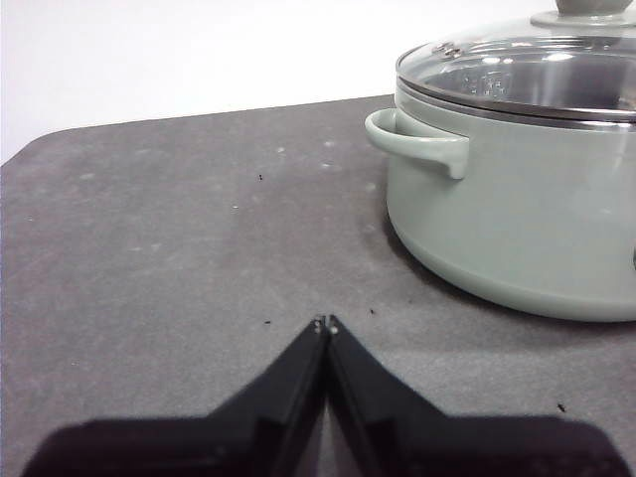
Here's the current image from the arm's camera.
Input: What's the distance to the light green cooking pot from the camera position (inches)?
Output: around 9.2 inches
